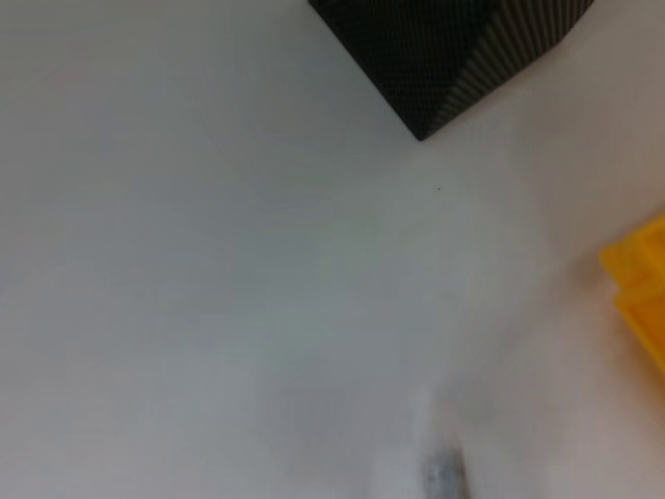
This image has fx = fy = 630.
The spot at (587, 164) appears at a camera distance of 9 in.
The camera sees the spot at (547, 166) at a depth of 9 in.
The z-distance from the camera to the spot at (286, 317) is 9 in.
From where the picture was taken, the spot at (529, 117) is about 9 in away.
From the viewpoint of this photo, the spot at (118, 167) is 9 in away.
